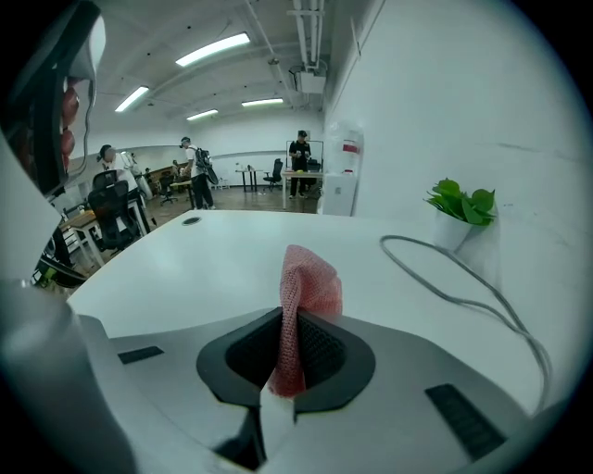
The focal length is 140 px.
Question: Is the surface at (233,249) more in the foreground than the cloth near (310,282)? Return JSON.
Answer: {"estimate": false}

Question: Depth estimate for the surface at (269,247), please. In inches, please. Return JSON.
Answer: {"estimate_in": 10.9}

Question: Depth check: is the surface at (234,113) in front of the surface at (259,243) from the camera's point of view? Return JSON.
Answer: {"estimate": false}

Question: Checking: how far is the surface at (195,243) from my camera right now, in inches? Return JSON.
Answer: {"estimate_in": 11.0}

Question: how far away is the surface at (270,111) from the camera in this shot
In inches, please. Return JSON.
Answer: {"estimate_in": 149.4}

